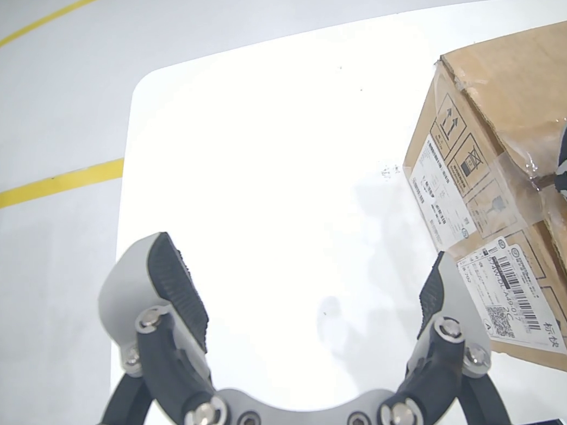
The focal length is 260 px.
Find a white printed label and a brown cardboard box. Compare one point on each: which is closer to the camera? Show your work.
White printed label: pixel (515, 311), depth ≈ 19.3 cm
Brown cardboard box: pixel (501, 100), depth ≈ 16.7 cm
Depths: 16.7 < 19.3
Closer to the camera: brown cardboard box
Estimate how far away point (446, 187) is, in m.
0.244
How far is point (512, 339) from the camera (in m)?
0.209
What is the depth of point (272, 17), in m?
1.242
